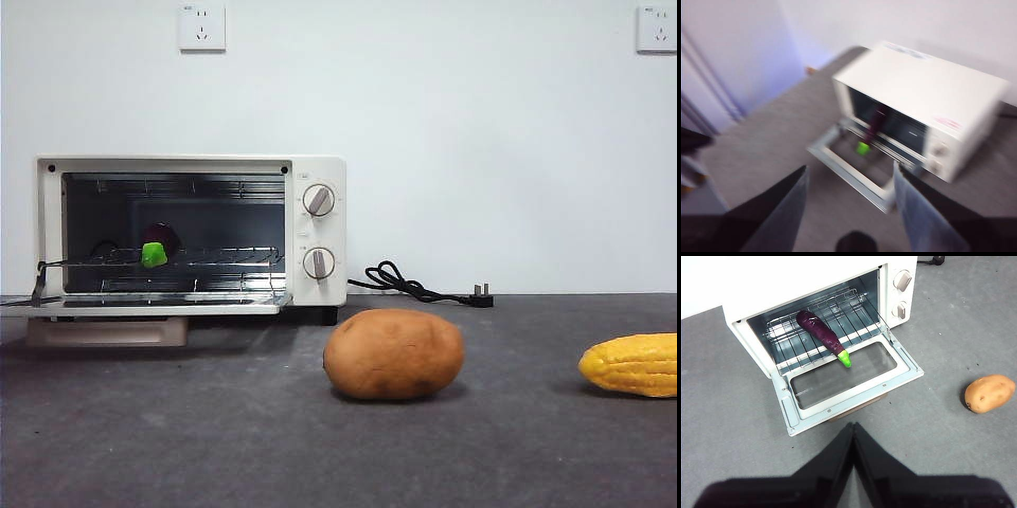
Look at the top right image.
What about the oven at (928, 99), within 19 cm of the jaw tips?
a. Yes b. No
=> b
